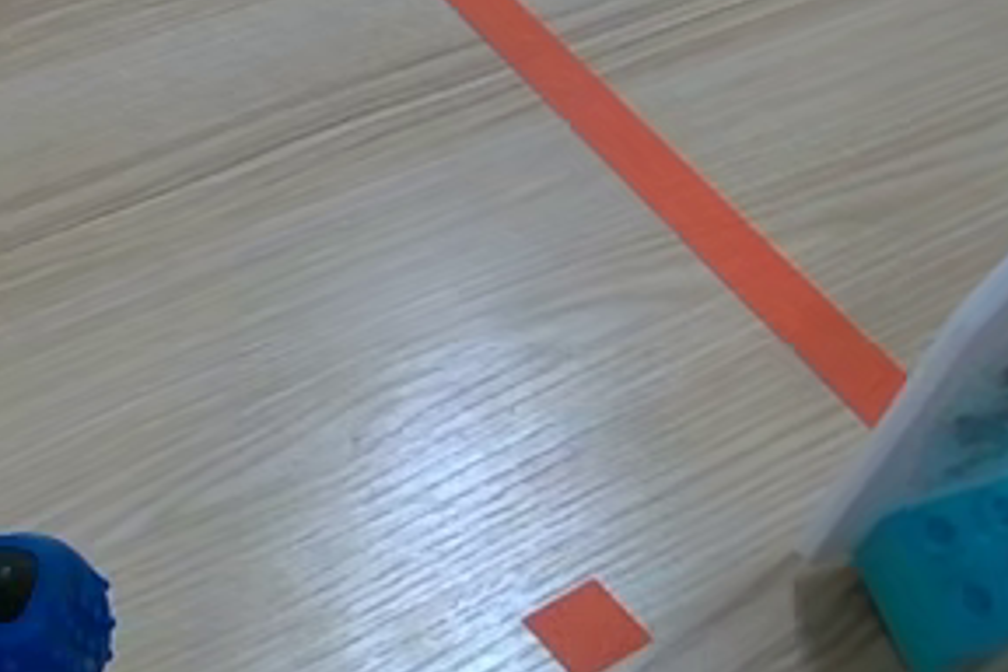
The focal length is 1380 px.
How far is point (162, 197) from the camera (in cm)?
34.9
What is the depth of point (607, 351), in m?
0.33
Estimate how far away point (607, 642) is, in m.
0.28
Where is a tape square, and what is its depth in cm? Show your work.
Pixel: (582, 628)
Edges: (556, 661), (618, 599)
Span in pixels = sqrt((618 - 556)**2 + (661 - 599)**2) = 88 px
Actual span ~ 1.9 cm
Depth = focal length * actual span / span in pixels = 1380 * 1.9 / 88 = 29.8 cm
